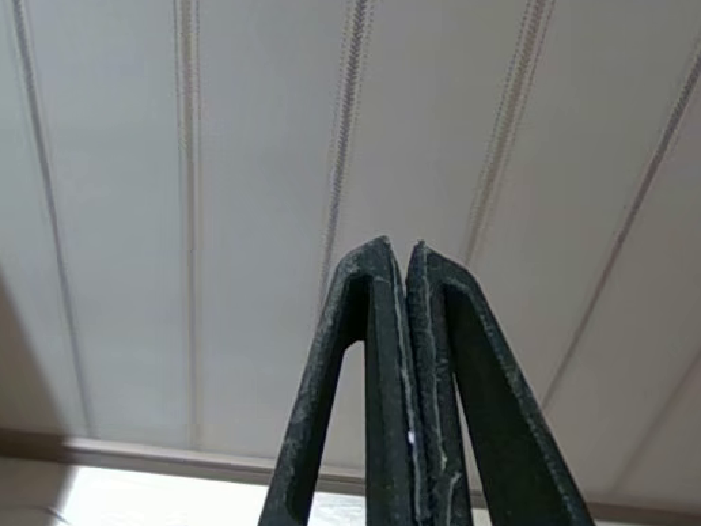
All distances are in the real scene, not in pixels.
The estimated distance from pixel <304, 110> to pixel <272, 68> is 4.4 cm.
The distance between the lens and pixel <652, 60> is 63.2 cm.
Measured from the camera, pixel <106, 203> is 77.6 cm away.
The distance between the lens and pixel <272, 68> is 66.2 cm.
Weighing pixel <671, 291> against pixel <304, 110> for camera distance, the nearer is pixel <304, 110>.
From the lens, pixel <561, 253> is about 77.8 cm away.
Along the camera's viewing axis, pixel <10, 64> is 67.5 cm out.
